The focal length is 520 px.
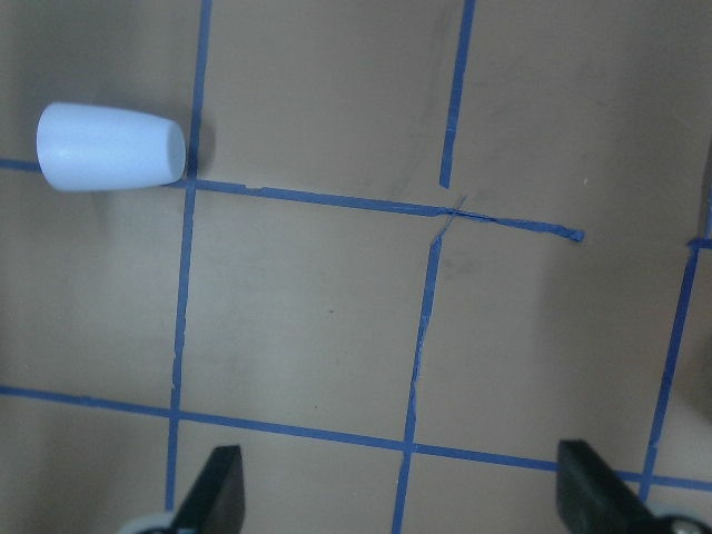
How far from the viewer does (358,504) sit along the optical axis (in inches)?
21.58

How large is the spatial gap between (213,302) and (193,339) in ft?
0.15

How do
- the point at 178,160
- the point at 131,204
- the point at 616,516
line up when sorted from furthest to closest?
the point at 131,204 > the point at 178,160 > the point at 616,516

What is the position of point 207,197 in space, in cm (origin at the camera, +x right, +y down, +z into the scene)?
(-15.0, -6.9, 51.4)

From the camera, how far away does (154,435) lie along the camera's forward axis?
0.56 metres

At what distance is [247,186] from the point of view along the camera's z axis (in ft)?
1.67

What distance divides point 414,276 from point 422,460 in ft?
0.63

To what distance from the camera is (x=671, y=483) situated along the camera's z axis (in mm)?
519

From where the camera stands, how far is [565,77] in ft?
1.55

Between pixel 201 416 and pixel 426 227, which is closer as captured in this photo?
pixel 426 227

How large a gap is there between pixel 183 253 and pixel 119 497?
286mm

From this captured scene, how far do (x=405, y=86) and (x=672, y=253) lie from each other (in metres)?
0.30

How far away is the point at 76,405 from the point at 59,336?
0.08 m

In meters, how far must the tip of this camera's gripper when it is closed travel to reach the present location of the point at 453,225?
0.36

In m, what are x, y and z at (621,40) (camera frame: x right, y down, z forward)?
(0.237, -0.205, 0.465)

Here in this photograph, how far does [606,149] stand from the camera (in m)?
0.48

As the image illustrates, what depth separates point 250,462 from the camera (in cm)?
55.0

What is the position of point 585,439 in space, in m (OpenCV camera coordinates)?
(0.228, 0.174, 0.519)

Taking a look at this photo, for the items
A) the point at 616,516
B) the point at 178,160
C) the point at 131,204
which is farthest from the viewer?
the point at 131,204

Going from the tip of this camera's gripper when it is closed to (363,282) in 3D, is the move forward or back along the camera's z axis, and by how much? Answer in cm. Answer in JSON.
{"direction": "forward", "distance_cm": 35.5}

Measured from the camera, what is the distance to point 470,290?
50.8 cm

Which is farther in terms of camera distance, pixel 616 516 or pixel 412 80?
pixel 412 80

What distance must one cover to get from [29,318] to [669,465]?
0.68 meters

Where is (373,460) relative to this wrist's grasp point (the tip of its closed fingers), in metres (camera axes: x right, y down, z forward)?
(0.004, 0.144, 0.380)

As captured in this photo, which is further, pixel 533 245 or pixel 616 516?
pixel 533 245

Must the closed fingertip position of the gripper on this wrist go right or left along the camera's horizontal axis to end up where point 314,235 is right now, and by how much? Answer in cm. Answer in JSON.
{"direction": "left", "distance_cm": 5.5}

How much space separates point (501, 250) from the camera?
0.50m
